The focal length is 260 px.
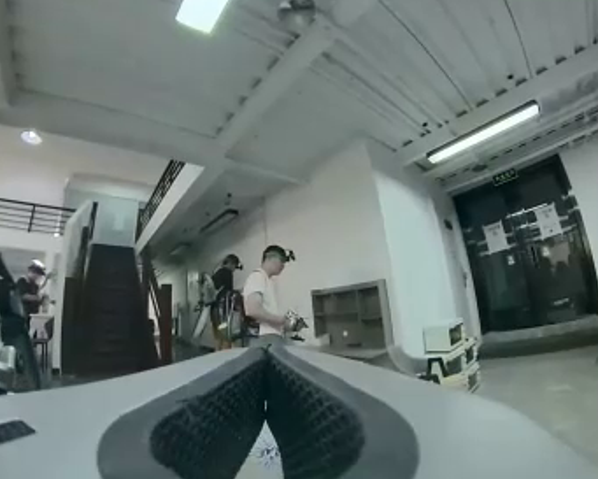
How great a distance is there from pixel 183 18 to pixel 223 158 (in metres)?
1.78

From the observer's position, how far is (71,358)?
2948 millimetres

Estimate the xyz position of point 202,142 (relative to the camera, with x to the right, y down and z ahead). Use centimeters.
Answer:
(-103.9, -105.0, 263.5)

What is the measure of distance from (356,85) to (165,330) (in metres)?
4.41

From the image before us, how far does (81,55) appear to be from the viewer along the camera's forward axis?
1.39 meters

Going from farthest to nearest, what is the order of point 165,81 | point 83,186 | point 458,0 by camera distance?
point 83,186, point 165,81, point 458,0

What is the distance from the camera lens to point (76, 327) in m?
3.32

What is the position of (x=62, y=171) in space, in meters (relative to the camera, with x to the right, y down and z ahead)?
(-5.824, -1.613, 4.890)

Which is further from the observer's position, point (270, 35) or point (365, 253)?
point (365, 253)

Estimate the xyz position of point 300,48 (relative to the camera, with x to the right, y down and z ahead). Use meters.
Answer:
(0.048, -1.405, 1.679)

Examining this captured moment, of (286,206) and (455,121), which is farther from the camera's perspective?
(286,206)

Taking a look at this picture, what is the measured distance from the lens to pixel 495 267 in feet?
13.77

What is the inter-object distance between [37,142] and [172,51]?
5.26 metres

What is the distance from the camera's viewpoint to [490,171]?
3.63 meters

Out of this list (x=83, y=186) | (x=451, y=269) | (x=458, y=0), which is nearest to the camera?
(x=458, y=0)

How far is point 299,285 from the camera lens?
351.2 cm

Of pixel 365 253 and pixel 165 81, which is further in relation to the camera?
pixel 365 253

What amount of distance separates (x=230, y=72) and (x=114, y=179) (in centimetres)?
554.7

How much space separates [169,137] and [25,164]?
18.812ft

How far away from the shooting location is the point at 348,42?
1.62m

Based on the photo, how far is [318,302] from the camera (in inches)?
125.23

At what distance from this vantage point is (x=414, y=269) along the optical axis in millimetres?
2869

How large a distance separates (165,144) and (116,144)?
0.52 m
